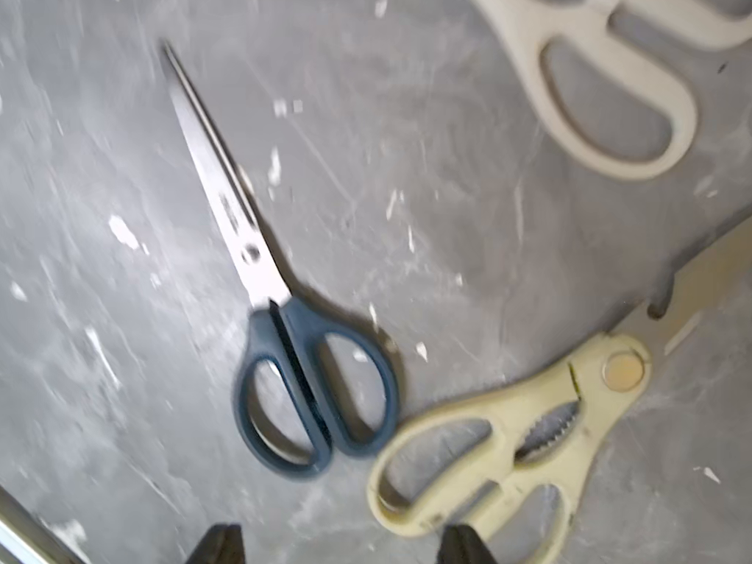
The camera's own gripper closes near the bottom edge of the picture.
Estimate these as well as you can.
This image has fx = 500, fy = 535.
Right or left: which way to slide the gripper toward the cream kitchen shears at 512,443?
Right.
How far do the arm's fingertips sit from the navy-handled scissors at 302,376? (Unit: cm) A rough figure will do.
11 cm.
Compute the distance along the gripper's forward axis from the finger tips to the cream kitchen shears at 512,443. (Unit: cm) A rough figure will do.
9 cm.
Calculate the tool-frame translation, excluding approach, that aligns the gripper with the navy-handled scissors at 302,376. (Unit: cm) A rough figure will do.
1 cm left; 4 cm down.
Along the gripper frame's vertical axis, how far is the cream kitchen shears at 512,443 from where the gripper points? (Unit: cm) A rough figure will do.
6 cm down.
